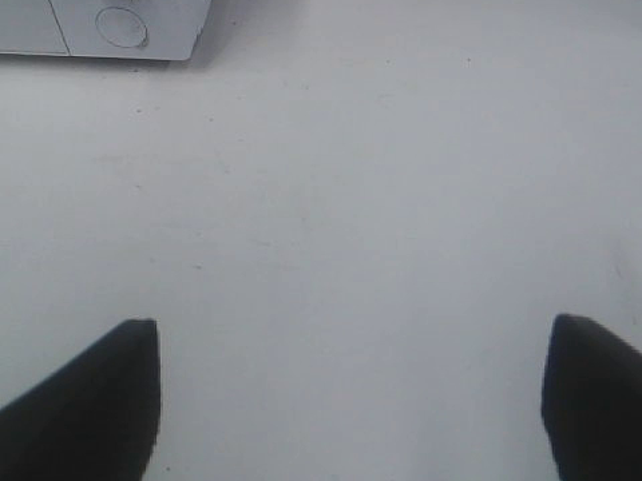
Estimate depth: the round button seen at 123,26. In camera coordinates, the round button seen at 123,26 has a depth of 19.3 inches.
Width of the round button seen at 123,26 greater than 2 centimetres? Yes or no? Yes
